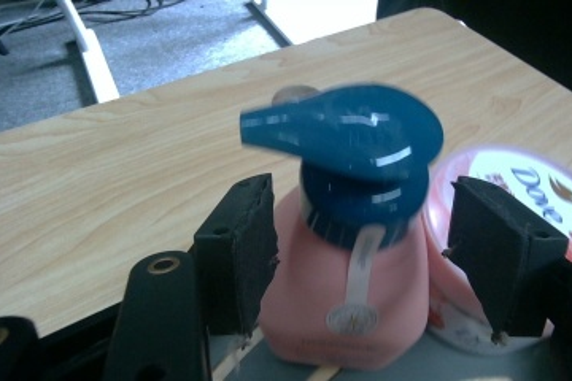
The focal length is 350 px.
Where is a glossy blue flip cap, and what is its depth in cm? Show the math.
Location: (361, 130)
Edge pixels: (240, 132), (442, 132)
Size in pixels = 442 - 240 = 202 px
Actual size ≈ 4.7 cm
Distance = focal length * actual size / size in pixels = 350 * 4.7 / 202 = 8.1 cm
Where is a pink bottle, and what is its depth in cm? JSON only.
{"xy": [345, 313], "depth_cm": 11.4}
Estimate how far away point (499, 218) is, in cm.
7.9
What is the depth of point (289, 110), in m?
0.081
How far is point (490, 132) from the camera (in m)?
0.306
